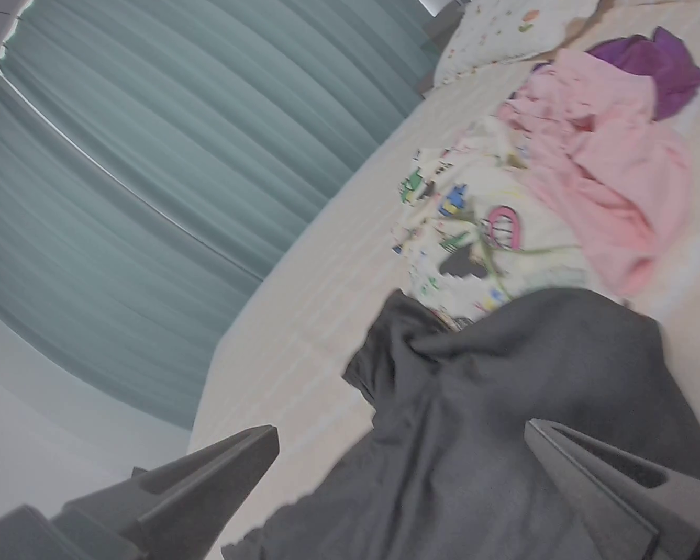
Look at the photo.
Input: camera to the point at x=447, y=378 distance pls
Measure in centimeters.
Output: 19.6
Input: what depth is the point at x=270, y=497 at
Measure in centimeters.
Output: 31.2
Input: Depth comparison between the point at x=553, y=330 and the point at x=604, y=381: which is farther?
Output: point at x=553, y=330
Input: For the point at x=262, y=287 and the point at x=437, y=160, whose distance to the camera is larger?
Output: point at x=262, y=287
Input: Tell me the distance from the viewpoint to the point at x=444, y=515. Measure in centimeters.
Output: 14.1
